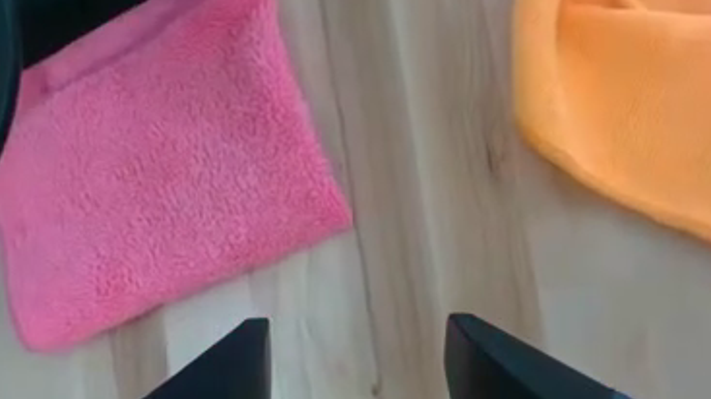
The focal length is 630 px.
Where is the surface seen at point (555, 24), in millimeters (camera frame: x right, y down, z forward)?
(86, -76, 288)

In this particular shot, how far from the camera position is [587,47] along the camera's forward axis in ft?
0.983

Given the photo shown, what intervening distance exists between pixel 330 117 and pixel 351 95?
0.048 ft

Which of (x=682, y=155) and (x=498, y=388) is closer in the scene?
(x=498, y=388)

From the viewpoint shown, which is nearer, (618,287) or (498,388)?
(498,388)

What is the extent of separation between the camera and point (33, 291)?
0.974 ft

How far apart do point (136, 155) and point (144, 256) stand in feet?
0.168

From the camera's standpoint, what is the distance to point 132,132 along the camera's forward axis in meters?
0.311

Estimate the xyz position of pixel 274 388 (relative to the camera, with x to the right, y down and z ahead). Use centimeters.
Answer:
(-3.8, 8.8, 28.7)

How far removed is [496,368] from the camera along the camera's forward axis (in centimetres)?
8.4

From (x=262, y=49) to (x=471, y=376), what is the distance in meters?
0.247

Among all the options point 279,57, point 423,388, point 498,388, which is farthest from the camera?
point 279,57

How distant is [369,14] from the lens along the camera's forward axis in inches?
12.53

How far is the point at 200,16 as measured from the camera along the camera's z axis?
314mm

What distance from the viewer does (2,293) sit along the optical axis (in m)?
0.299

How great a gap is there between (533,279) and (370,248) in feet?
0.246

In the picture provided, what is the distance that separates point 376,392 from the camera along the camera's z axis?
286 mm

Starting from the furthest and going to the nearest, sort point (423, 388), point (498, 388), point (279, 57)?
point (279, 57) → point (423, 388) → point (498, 388)

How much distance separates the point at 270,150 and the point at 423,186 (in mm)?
75

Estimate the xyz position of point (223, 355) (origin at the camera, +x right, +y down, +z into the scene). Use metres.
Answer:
(-0.019, 0.022, 0.086)

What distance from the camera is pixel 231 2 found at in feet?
1.018

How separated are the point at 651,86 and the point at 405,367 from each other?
16.7 cm
